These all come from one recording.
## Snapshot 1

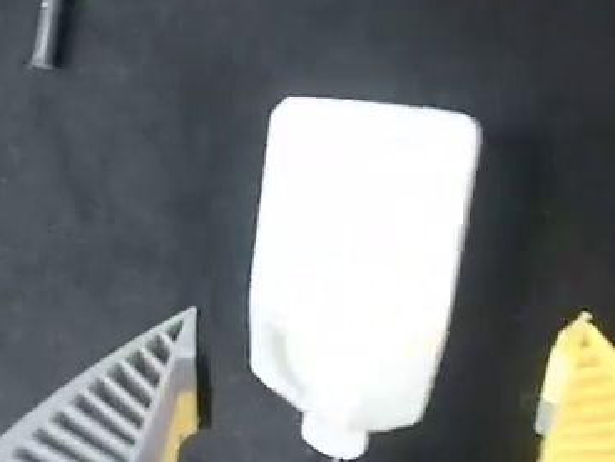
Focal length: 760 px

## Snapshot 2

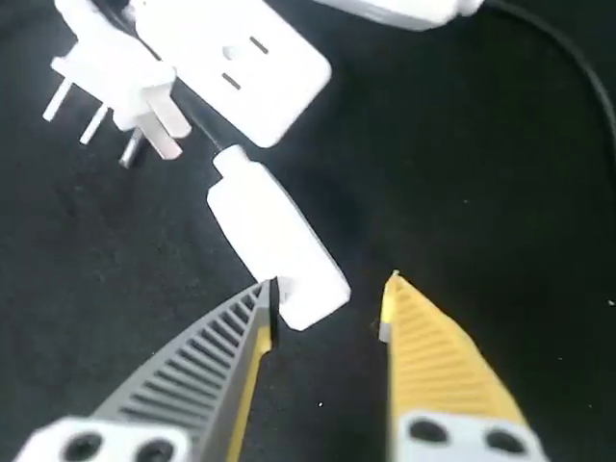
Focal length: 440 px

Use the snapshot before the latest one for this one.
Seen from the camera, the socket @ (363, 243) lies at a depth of 11.1 centimeters.
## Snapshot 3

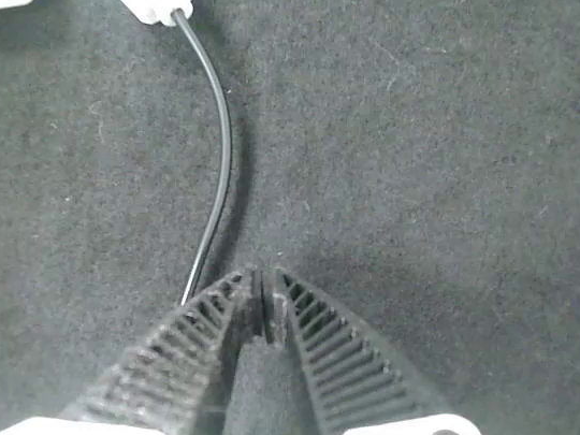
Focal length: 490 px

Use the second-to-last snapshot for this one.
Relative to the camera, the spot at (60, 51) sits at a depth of 13.6 centimeters.
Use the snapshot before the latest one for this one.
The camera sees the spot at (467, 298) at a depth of 15.6 centimeters.
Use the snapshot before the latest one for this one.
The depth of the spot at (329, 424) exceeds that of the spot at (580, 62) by 3.8 centimeters.
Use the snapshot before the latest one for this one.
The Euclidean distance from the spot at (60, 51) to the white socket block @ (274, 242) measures 9.0 centimeters.
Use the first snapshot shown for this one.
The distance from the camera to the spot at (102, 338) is 14.2 centimeters.
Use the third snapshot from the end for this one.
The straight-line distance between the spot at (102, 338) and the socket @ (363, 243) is 6.0 centimeters.
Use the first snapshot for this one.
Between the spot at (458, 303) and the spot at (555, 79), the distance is 4.2 centimeters.
